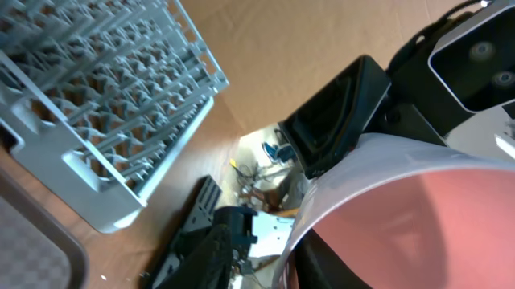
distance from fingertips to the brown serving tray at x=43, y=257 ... 0.347 meters.
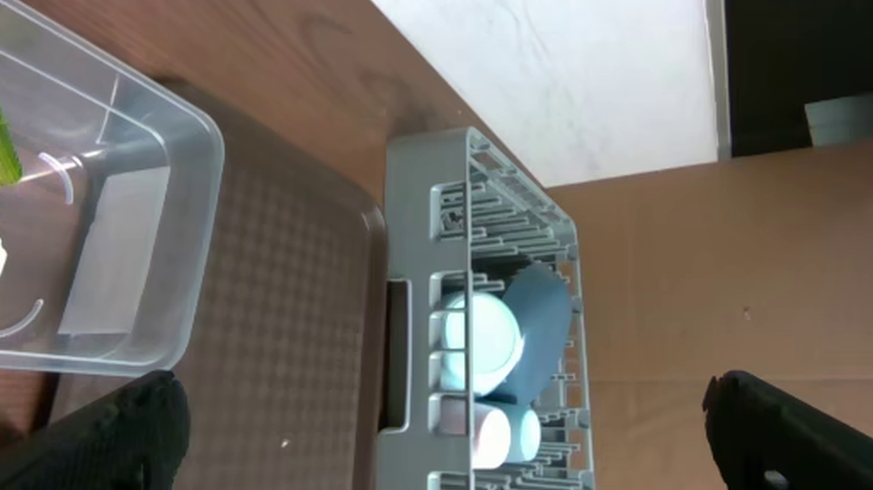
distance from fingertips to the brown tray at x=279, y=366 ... 0.381 meters.
